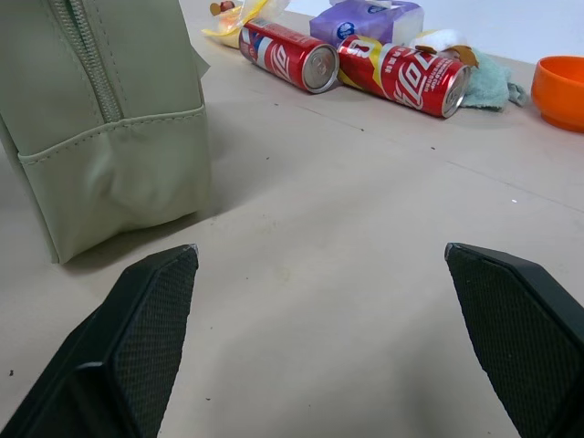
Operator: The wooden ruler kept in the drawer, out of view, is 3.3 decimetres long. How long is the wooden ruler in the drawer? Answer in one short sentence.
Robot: The wooden ruler is 3.3 decimetres long.
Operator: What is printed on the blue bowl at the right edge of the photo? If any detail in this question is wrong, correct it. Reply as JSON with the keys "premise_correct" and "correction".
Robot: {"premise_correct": false, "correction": "The bowl at the right edge is orange, not blue, and no print can be seen on it."}
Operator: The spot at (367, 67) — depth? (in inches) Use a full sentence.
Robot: The spot at (367, 67) lies at roughly 16 inches from the camera.
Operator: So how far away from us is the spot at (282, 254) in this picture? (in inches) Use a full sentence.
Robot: From where the picture was taken, the spot at (282, 254) is about 9 inches away.
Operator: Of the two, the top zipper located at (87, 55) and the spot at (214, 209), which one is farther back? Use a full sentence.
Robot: Looking at the top zipper located at (87, 55) and the spot at (214, 209), the one further back is the spot at (214, 209).
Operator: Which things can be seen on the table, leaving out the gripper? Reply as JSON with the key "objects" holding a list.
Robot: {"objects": ["grey-green zippered bag", "two red cans", "purple and white soft package", "yellow and clear plastic packaging", "light teal cloth", "orange bowl"]}
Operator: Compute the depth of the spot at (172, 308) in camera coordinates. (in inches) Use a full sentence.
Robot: The distance between the lens and the spot at (172, 308) is 3 inches.
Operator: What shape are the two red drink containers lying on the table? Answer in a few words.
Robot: Cylindrical
